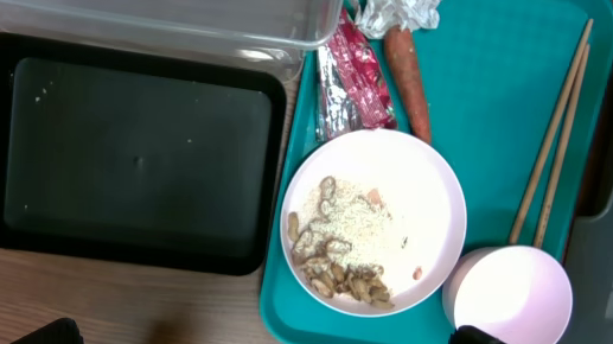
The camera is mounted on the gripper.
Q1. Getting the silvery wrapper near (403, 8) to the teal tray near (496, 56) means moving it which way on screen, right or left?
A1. Right.

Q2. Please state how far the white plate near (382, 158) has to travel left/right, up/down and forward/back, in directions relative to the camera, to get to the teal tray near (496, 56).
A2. 11.9cm right, then 10.5cm up, then 0.7cm forward.

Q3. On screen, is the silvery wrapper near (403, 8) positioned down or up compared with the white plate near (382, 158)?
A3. Up.

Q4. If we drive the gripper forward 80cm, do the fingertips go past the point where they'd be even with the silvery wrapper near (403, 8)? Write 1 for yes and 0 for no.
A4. 1

